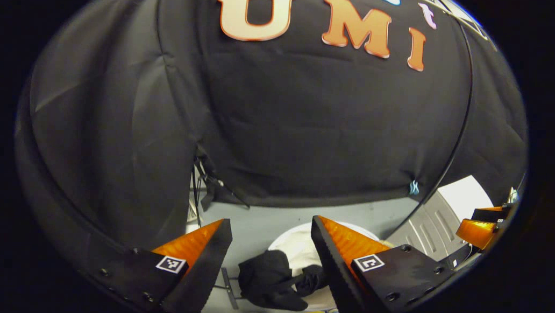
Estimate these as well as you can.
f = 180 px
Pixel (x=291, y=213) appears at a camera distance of 125 centimeters.
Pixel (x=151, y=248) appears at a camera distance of 60 centimeters.
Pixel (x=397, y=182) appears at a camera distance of 120 centimeters.
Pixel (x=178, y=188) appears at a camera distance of 84 centimeters.
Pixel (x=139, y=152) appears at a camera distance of 55 centimeters.
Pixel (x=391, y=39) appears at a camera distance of 52 centimeters.
